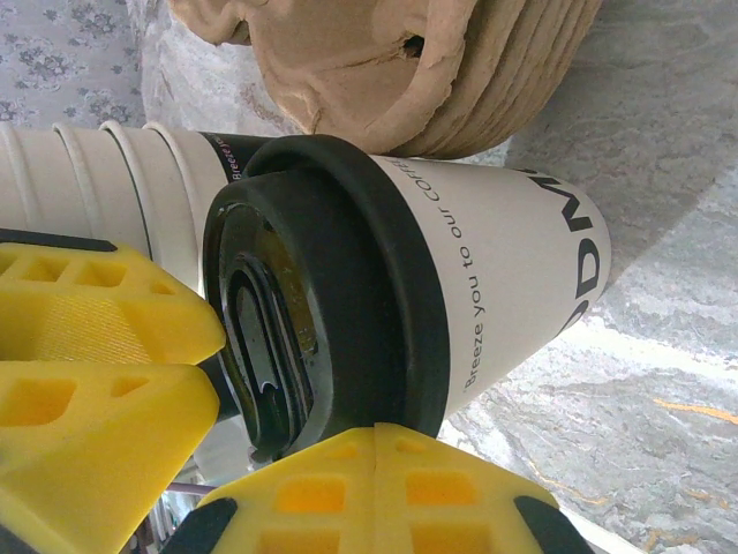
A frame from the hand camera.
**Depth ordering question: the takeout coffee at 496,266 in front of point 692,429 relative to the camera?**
Yep

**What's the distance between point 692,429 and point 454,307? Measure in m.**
0.119 metres

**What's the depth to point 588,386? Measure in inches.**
6.9 inches

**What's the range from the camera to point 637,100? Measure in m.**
0.144 metres

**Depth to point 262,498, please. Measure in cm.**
6.4 centimetres

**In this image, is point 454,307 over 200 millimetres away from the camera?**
Nope

